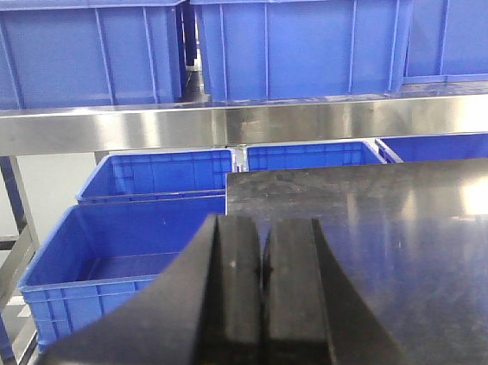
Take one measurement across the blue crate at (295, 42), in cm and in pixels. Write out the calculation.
True size: about 32.0 cm
Opposite edges: (200, 46), (407, 38)
Apparent size = sqrt((407 - 200)^2 + (46 - 38)^2) = 207 px
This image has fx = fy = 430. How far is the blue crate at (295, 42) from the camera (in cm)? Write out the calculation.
Distance from the camera = focal length * true size / apparent size = 430 * 32.0 / 207 = 66.5 cm
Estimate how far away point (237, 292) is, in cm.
8.9
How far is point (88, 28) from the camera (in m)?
0.61
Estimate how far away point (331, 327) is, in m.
0.07
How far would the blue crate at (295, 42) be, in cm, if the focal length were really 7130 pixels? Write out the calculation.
Distance from the camera = focal length * true size / apparent size = 7130 * 32.0 / 207 = 1102.2 cm
